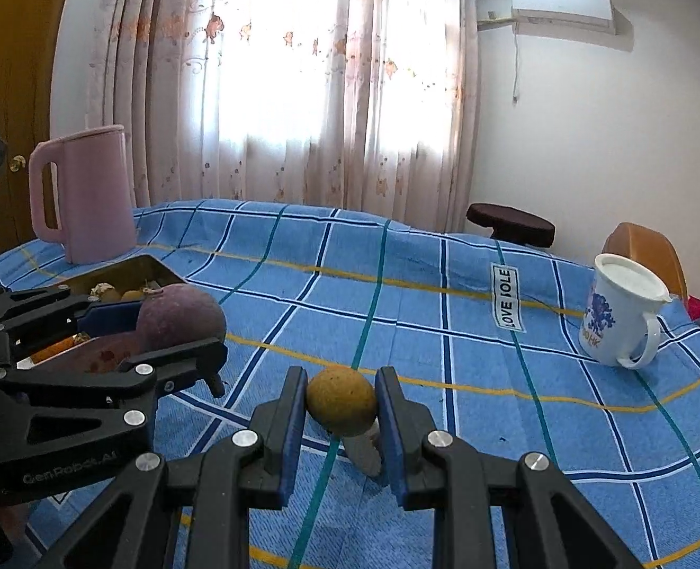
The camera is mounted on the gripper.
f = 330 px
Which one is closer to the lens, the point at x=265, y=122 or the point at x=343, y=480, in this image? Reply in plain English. Of the point at x=265, y=122 and the point at x=343, y=480, nearest the camera position is the point at x=343, y=480.
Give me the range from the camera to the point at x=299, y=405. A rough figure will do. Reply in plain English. The distance from the camera to the point at x=299, y=405 comes out to 94 mm.
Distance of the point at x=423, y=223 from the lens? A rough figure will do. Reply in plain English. In this image, the depth of the point at x=423, y=223 is roughly 2117 mm.
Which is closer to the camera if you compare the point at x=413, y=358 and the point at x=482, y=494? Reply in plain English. Depth-wise, of the point at x=413, y=358 and the point at x=482, y=494, the nearer is the point at x=482, y=494.
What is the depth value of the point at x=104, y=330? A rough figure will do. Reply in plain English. The point at x=104, y=330 appears at a camera distance of 134 mm.
